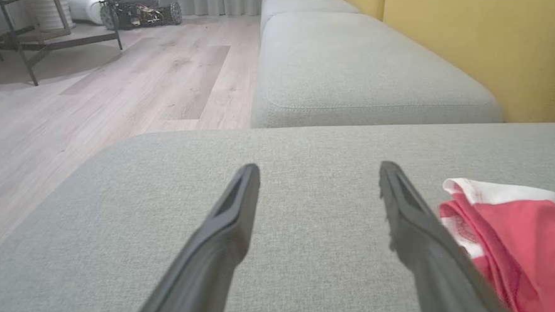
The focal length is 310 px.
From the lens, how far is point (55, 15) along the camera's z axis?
105.40 inches

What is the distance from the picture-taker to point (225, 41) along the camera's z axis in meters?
2.431

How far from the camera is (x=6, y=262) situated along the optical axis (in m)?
0.298

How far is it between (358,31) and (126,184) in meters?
0.920

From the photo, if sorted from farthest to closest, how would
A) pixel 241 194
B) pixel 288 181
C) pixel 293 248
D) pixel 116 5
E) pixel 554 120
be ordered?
1. pixel 116 5
2. pixel 554 120
3. pixel 288 181
4. pixel 293 248
5. pixel 241 194

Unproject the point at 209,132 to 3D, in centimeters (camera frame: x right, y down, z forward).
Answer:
(-10.1, -3.6, 48.0)

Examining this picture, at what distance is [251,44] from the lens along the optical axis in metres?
2.353

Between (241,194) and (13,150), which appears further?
(13,150)

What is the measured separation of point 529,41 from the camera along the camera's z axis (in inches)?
23.00

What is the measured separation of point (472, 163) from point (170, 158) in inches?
14.87

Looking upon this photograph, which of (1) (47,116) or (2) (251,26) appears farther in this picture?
(2) (251,26)

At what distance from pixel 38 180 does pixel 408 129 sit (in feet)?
3.590

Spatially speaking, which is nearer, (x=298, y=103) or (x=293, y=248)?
(x=293, y=248)

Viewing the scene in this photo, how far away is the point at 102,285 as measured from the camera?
26.0cm

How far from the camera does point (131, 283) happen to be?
0.257 m

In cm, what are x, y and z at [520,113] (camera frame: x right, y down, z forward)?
(55.6, -9.6, 62.8)

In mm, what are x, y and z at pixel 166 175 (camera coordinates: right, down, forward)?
(-128, 22, 378)

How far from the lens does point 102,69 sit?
6.204ft

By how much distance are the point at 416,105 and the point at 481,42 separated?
0.339 metres

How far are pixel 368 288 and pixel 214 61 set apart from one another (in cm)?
195.9

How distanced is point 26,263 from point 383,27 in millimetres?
1236

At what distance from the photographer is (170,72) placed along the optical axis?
1.841 meters

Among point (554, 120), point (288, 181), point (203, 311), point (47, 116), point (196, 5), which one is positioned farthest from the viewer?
point (196, 5)
